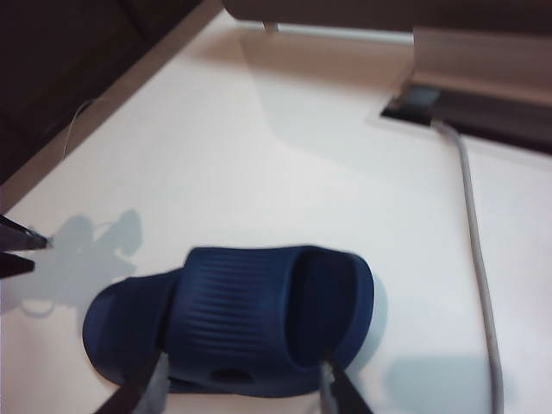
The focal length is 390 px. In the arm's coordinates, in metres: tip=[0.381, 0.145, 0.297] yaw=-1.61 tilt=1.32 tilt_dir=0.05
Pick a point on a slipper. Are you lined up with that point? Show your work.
Slipper: pixel (246, 321)
Where the gripper would land if lowered vertically: below the image
Gap right in the image ≈ -0.076 m
Gap up in the image ≈ 0.097 m
Image right, in the arm's axes = (cos(yaw), sin(yaw)) = (cos(-1.61), sin(-1.61)) = (-0.039, -0.999)
Image up, in the arm's axes = (-sin(yaw), cos(yaw)) = (0.999, -0.039)
Move = gap right · image right + gap up · image up = -0.076 · (-0.039, -0.999) + 0.097 · (0.999, -0.039) = (0.100, 0.072) m
Target = tip + move = (0.381, 0.145) + (0.100, 0.072) = (0.481, 0.217) m
Distance to move = √(0.100² + 0.072²) = 0.123 m
Lined up (within 0.02 m)? 0.123 ≥ 0.02, so no
